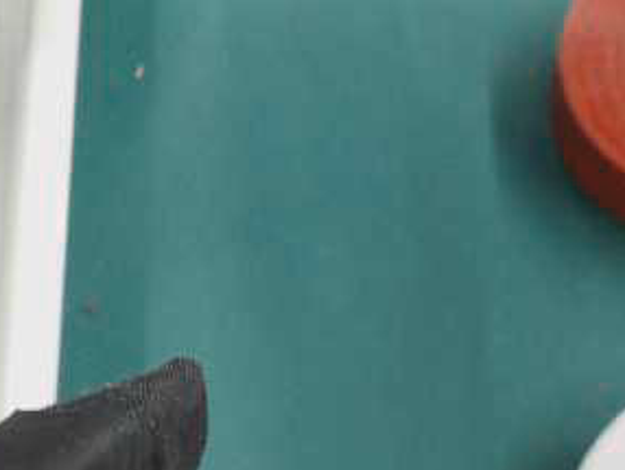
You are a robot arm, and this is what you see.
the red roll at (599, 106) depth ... 31.0 cm.
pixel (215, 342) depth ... 30.2 cm.
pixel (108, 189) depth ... 32.0 cm.
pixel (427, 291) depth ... 31.0 cm.
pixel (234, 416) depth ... 29.4 cm.
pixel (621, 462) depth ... 26.9 cm.
